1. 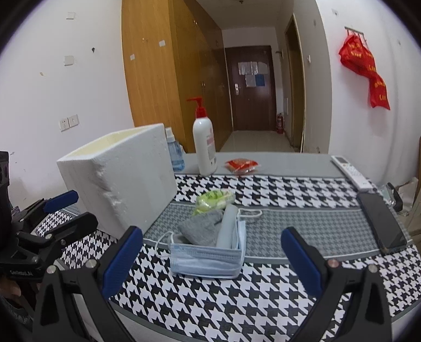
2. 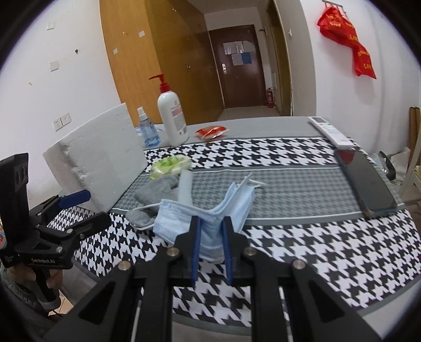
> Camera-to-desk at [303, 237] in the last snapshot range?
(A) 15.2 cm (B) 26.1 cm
(A) 15.2 cm
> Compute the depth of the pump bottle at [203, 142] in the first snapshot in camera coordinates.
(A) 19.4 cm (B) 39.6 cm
(B) 39.6 cm
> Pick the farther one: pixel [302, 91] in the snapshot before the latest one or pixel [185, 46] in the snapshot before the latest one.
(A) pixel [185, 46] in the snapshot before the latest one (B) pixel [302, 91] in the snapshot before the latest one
(B) pixel [302, 91] in the snapshot before the latest one
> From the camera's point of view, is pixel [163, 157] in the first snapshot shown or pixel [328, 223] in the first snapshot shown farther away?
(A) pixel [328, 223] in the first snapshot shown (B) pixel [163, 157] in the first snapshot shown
(B) pixel [163, 157] in the first snapshot shown
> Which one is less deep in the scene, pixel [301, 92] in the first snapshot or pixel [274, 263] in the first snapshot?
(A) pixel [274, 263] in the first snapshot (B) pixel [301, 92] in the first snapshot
(A) pixel [274, 263] in the first snapshot
